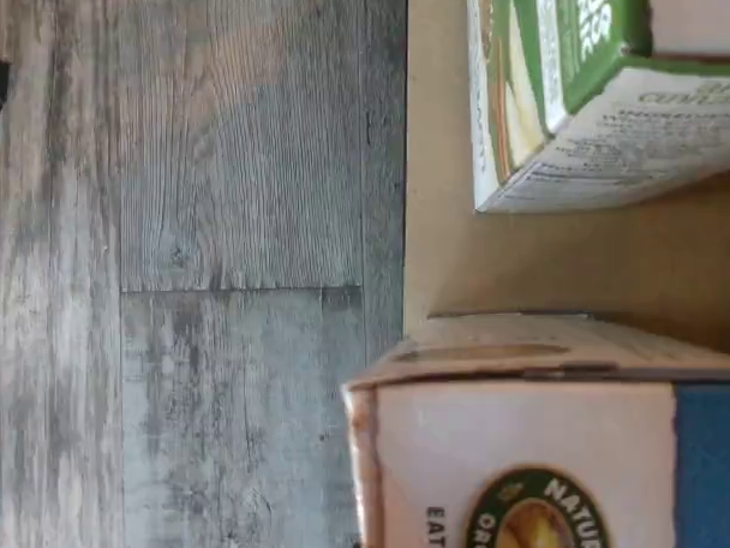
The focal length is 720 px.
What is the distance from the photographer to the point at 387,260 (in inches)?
15.19

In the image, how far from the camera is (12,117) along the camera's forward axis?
1.343 feet

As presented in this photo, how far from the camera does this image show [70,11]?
408 mm

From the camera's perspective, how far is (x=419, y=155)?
307mm

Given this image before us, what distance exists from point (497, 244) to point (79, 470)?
0.260 metres

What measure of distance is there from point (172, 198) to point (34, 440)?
0.499ft

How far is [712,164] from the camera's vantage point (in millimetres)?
178

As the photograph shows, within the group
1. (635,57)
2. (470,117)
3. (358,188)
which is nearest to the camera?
(635,57)

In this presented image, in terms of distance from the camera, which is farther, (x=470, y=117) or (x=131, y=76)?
(x=131, y=76)

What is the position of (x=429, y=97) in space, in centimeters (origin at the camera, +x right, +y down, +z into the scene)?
(2.7, -7.4, 30.7)

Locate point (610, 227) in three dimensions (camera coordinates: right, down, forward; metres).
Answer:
(0.101, -0.019, 0.296)

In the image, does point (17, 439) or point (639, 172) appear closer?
point (639, 172)

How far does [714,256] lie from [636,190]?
0.291 ft

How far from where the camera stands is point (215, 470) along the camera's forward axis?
390mm

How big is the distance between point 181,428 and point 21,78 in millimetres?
212

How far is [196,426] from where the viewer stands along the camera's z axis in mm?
392

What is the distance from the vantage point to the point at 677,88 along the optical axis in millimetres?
112

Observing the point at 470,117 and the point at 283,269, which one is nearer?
the point at 470,117

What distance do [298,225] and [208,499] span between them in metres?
0.155

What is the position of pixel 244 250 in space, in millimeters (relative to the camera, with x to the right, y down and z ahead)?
(-65, -13, 393)

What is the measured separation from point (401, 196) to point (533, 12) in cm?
23.3

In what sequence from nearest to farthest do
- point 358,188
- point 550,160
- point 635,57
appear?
point 635,57
point 550,160
point 358,188

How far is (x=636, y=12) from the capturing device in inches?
4.01
